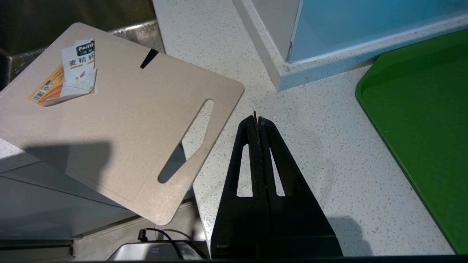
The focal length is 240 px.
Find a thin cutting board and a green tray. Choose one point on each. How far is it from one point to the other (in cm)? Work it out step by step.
Thin cutting board: at (106, 135), depth ≈ 35.7 cm
Green tray: at (411, 88), depth ≈ 37.4 cm
Gap across the image ≈ 48.5 cm
Depth gap = 37.4 − 35.7 = 1.7 cm
Total distance = √(gap across the image² + depth gap²) = √(48.5² + 1.7²) = 48.5 cm
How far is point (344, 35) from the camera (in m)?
0.329
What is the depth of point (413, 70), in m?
0.385
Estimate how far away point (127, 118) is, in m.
0.368
